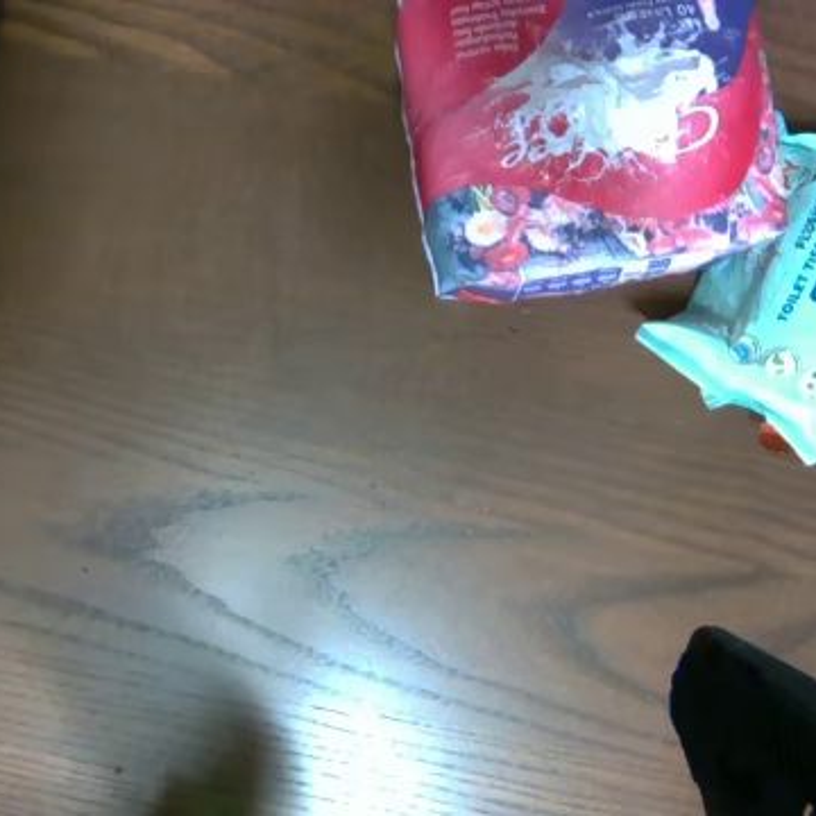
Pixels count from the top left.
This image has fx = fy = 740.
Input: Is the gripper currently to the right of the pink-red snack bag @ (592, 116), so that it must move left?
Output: No.
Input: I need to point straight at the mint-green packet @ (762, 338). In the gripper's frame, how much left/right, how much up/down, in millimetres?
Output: Right: 170 millimetres, down: 27 millimetres.
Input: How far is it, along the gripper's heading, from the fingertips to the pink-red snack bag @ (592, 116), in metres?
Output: 0.211 metres.
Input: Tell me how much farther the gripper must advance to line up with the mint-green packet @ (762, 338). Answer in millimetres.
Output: 193 millimetres.
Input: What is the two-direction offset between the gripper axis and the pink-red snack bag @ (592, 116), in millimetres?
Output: Right: 98 millimetres, up: 51 millimetres.
